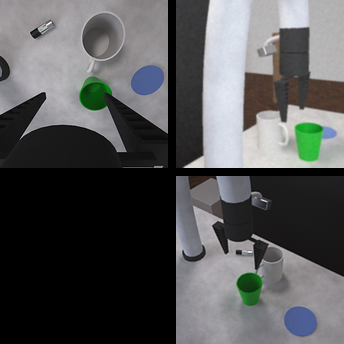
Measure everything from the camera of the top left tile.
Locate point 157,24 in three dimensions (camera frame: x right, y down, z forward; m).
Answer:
(0.193, -0.157, 0.257)

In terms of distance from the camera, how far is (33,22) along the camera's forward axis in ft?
0.82

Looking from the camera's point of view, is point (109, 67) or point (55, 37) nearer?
point (55, 37)

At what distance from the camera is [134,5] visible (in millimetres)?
243

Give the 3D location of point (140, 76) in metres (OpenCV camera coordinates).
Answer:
(0.179, -0.024, 0.299)

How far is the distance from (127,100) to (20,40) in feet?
1.28

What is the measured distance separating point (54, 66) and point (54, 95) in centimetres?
10.4

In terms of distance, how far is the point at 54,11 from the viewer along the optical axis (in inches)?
9.59

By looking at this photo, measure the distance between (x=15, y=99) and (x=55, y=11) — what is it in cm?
31.7

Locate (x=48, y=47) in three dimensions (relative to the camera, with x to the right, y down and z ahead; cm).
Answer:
(-10.6, -10.6, 27.2)

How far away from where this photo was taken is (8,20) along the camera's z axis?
248 mm

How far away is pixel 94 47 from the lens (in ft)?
0.88

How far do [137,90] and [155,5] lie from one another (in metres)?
0.23

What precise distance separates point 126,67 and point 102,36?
117mm

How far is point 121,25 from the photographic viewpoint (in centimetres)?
16.5

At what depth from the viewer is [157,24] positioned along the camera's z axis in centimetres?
25.7

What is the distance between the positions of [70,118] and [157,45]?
371 mm

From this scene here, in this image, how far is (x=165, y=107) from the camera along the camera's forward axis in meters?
0.34

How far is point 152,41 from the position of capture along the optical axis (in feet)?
0.89
